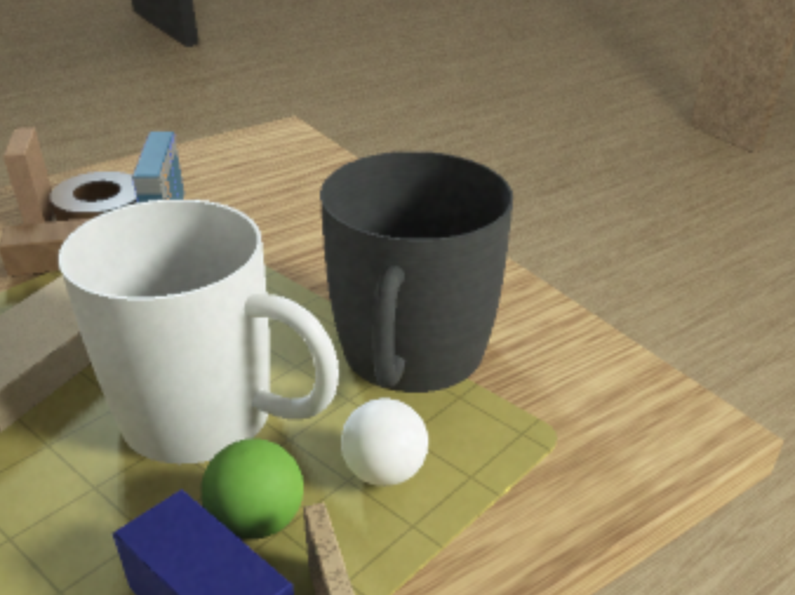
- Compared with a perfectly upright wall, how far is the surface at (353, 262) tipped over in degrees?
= 1
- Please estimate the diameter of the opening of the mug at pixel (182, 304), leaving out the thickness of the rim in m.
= 0.082
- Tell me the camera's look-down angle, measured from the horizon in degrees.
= 34
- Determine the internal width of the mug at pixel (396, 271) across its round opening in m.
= 0.092
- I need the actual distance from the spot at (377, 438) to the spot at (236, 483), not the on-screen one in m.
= 0.064
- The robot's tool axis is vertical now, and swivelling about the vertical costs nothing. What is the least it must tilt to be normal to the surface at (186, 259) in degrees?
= 88
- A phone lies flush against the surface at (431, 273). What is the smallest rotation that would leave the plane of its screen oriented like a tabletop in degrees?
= 89
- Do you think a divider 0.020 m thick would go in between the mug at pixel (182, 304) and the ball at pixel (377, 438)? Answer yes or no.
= no
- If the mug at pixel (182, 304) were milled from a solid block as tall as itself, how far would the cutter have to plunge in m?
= 0.092
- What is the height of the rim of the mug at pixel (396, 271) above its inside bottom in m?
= 0.092
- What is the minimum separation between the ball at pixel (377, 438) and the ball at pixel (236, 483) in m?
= 0.022
